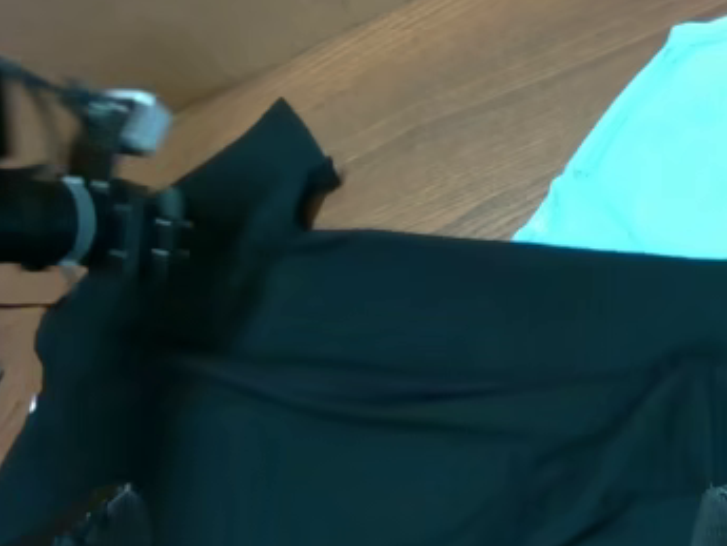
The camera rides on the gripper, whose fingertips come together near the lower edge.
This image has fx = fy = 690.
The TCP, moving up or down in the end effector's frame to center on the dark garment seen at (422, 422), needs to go 24.1 cm down.
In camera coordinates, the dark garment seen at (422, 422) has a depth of 50.7 cm.
